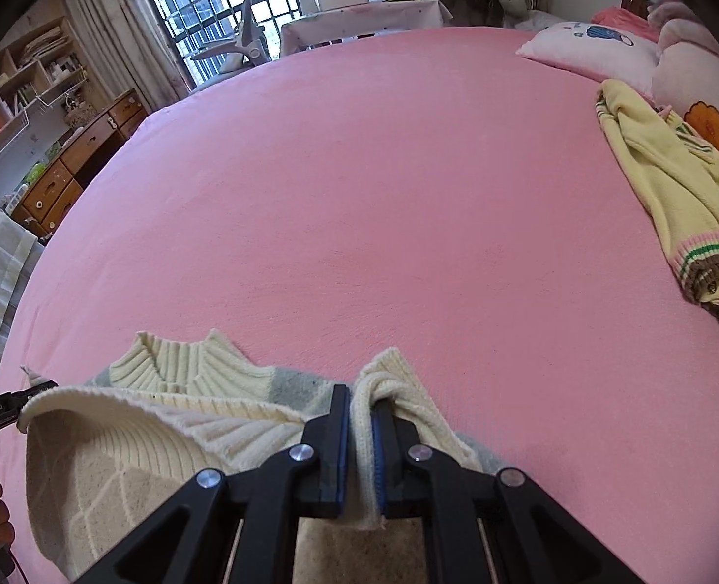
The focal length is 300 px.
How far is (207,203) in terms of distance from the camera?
31.1 cm

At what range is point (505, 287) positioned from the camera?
192 millimetres

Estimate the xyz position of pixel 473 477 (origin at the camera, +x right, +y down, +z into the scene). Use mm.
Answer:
(31, 50, 66)

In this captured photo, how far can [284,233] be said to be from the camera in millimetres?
253

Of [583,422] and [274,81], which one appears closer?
[583,422]

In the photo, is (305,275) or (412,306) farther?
(305,275)

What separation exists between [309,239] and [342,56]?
0.65m

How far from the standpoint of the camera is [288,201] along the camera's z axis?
0.28m

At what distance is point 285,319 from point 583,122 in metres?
0.47

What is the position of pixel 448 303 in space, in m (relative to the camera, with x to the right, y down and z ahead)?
(0.059, 0.007, 0.193)

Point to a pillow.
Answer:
(589, 50)

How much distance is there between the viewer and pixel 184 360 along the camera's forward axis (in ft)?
0.64

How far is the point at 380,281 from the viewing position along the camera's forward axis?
210 millimetres

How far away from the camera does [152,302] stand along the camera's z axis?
248 millimetres

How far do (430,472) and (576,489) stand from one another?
0.14 m

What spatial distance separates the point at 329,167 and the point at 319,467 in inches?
11.25

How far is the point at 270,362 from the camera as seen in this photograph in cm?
19.1

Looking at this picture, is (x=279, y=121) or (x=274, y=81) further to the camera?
(x=274, y=81)

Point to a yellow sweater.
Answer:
(663, 183)
